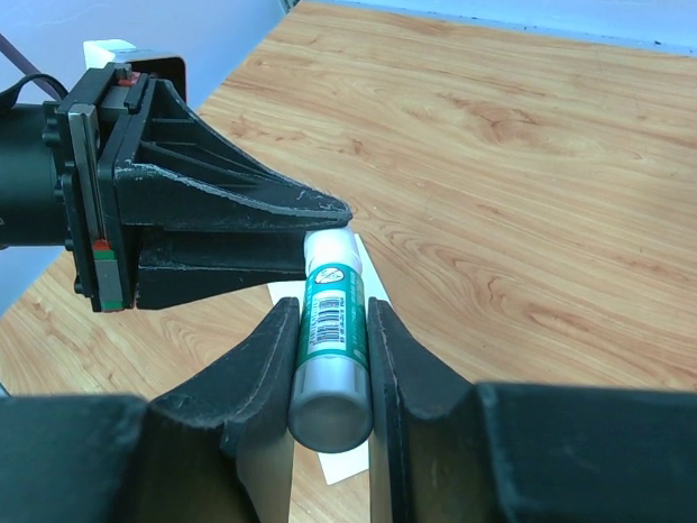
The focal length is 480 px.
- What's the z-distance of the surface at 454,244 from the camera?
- approximately 48.0 centimetres
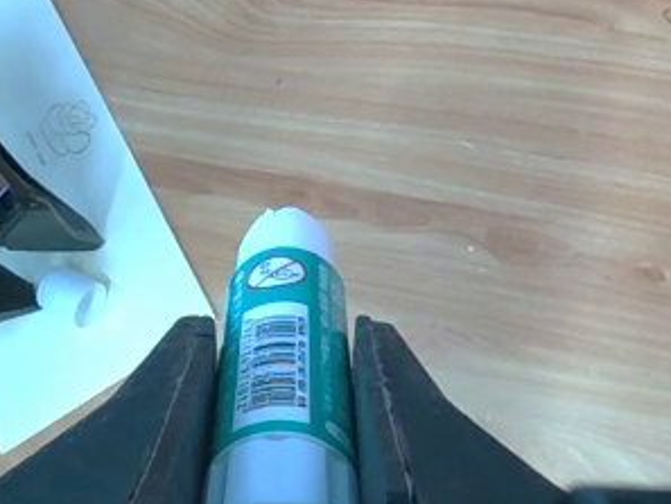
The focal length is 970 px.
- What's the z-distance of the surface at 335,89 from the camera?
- approximately 39.3 centimetres
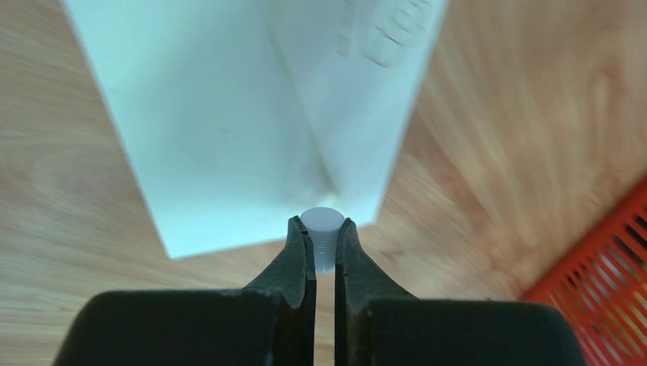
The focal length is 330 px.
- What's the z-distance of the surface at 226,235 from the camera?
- approximately 16.3 centimetres
